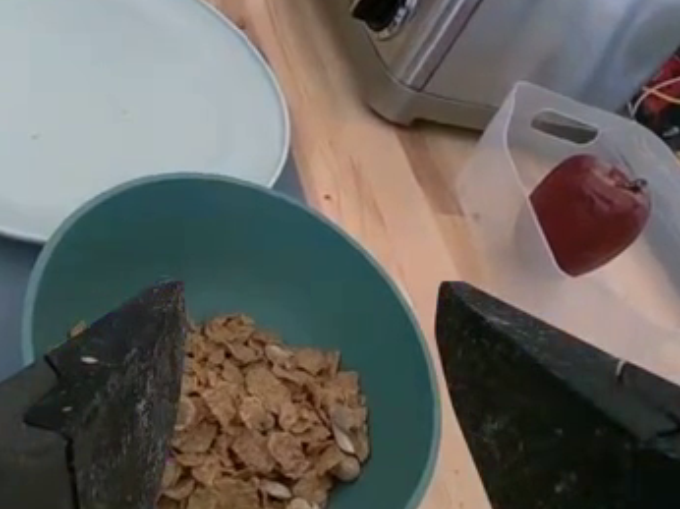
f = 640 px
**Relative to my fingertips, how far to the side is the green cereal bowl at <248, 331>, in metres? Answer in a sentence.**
The horizontal offset in the image from the tool tip to the green cereal bowl at <248, 331> is 0.015 metres left.

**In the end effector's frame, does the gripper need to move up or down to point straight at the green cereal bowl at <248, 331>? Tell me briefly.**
Go down.

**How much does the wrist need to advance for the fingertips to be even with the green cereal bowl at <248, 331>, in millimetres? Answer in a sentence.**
In the gripper's forward direction, the gap from the tips to the green cereal bowl at <248, 331> measures 151 millimetres.

